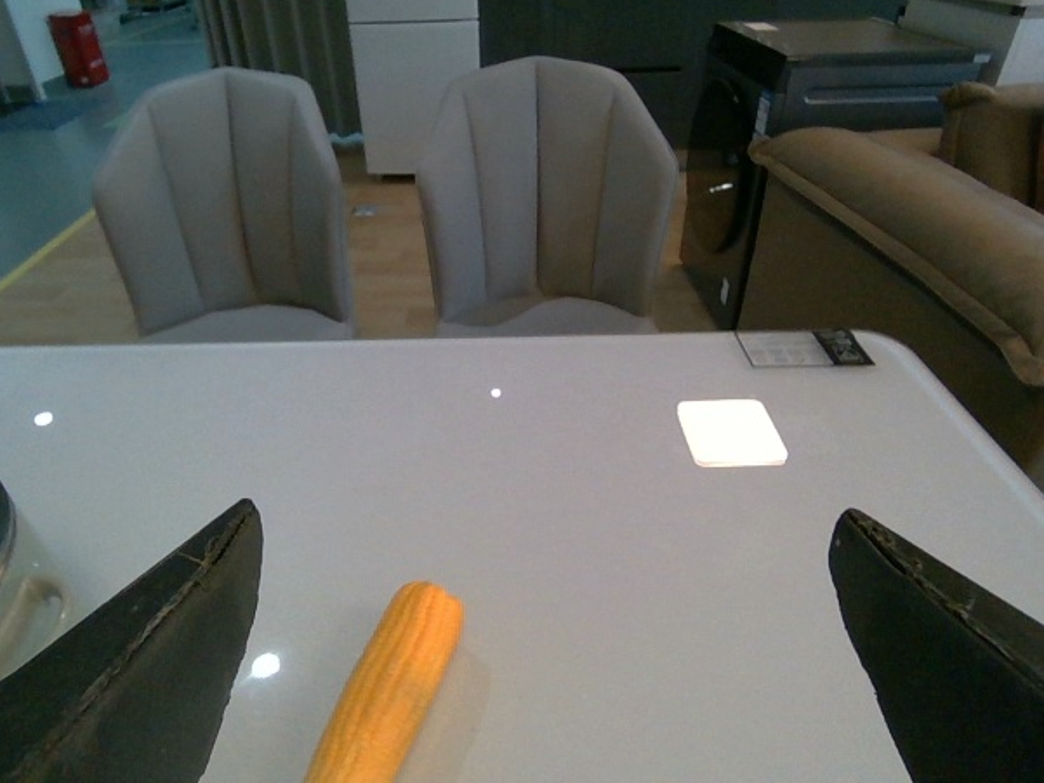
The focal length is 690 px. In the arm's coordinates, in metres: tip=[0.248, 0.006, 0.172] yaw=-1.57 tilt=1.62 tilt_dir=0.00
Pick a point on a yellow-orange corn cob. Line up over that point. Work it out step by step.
Yellow-orange corn cob: pixel (389, 679)
Going straight down, the gripper lands: below the image
Gap right in the image ≈ -0.072 m
Gap up in the image ≈ 0.189 m
Image right, in the arm's axes = (cos(yaw), sin(yaw)) = (cos(-1.57), sin(-1.57)) = (0.001, -1.000)
Image up, in the arm's axes = (-sin(yaw), cos(yaw)) = (1.000, 0.001)
Move = gap right × image right + gap up × image up = -0.072 × (0.001, -1.000) + 0.189 × (1.000, 0.001) = (0.189, 0.072) m
New position = tip + move = (0.248, 0.006) + (0.189, 0.072) = (0.437, 0.078) m
Length of the move = √(0.189² + 0.072²) = 0.202 m
Lined up already (within 0.02 m)? 0.202 ≥ 0.02, so no
